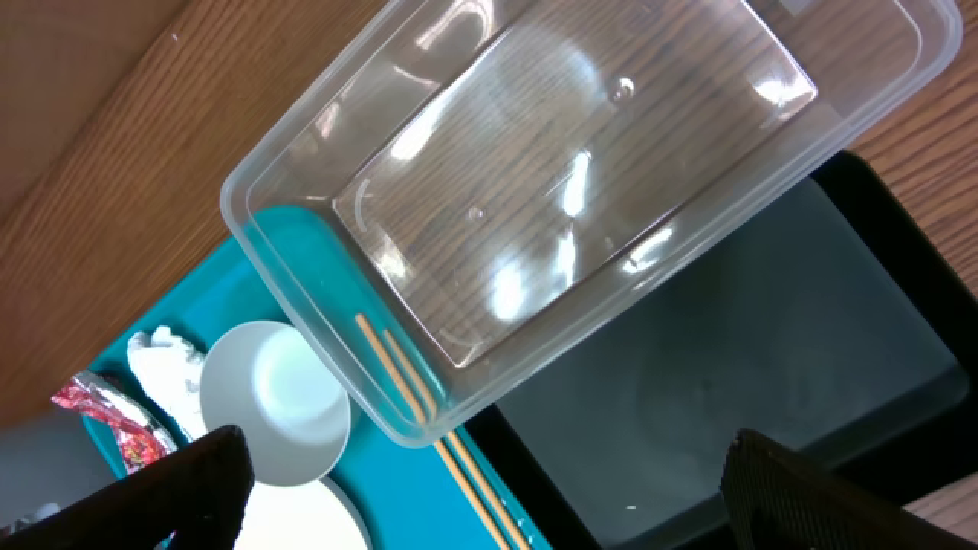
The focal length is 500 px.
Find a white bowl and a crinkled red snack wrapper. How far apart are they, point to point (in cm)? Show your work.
White bowl: pixel (272, 391), depth ≈ 37.9 cm
Crinkled red snack wrapper: pixel (86, 396), depth ≈ 39.3 cm
Difference across the image ≈ 15.7 cm
Depth difference = 39.3 - 37.9 = 1.4 cm
Distance = √(difference across the image² + depth difference²) = √(15.7² + 1.4²) = 15.8 cm
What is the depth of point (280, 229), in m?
0.352
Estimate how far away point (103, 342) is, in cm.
43.6
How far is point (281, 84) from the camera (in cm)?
36.8
